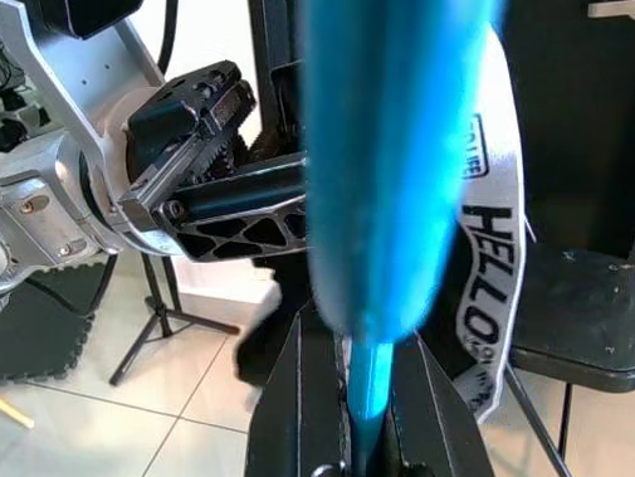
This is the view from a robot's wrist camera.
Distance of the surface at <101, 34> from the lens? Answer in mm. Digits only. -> 168
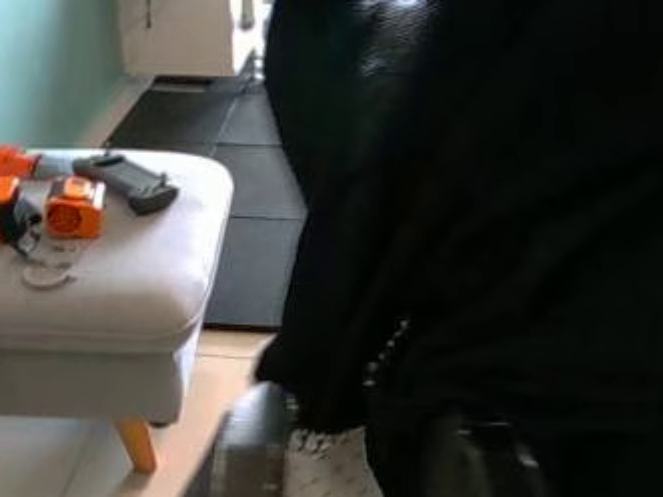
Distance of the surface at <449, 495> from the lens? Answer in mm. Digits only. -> 88
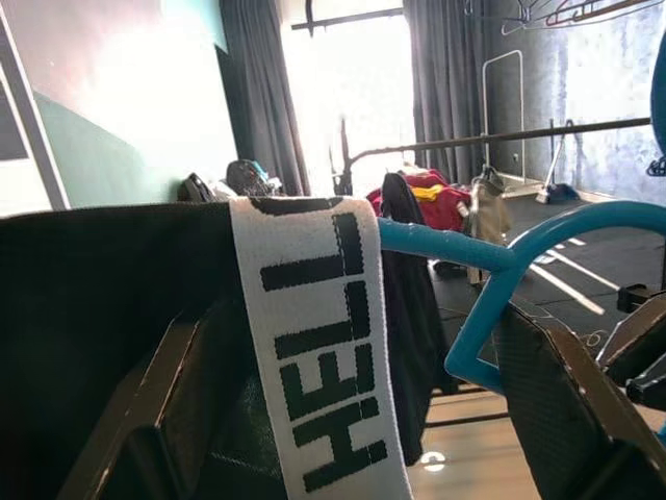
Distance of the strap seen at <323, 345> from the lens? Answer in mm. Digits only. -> 90
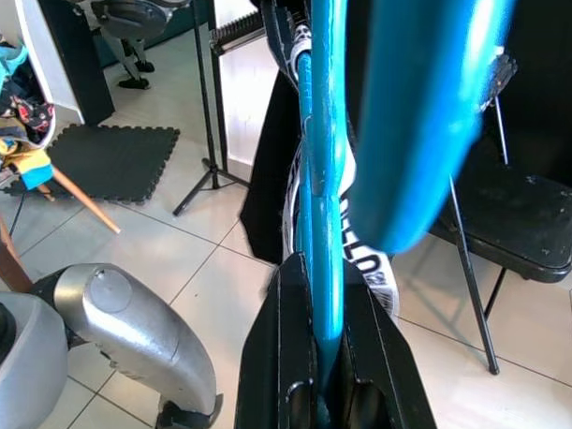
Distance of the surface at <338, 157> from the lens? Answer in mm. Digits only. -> 78
